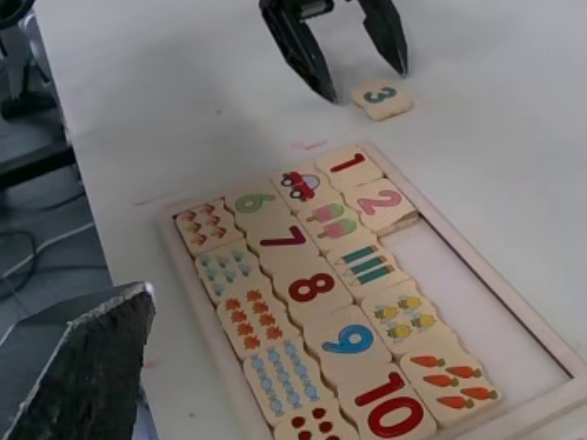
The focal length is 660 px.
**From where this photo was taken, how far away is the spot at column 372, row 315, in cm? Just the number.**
27.8

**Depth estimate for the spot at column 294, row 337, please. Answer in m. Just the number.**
0.275

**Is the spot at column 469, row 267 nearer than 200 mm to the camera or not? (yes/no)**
no

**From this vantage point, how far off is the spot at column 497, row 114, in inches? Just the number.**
15.1

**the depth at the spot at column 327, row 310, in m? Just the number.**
0.284

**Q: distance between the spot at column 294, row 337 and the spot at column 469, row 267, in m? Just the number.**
0.087

